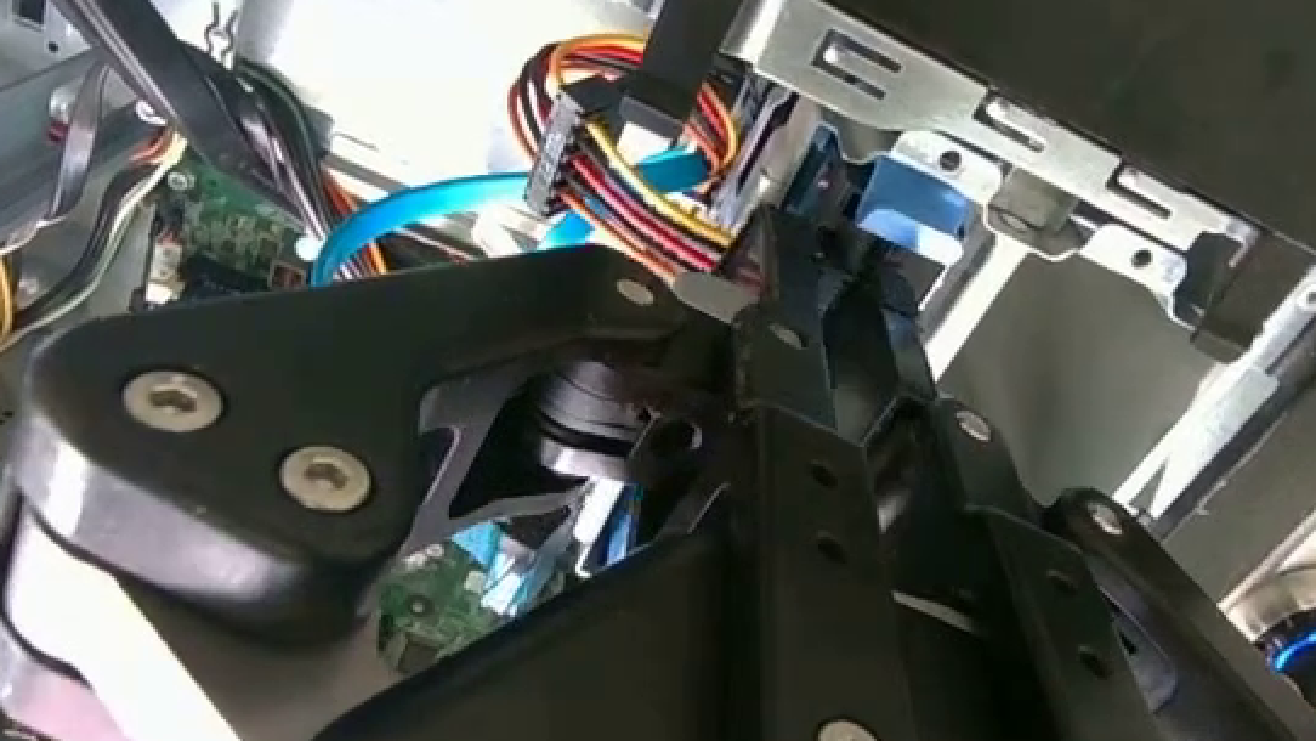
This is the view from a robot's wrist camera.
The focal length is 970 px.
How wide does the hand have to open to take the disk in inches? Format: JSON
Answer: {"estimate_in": 0.7}
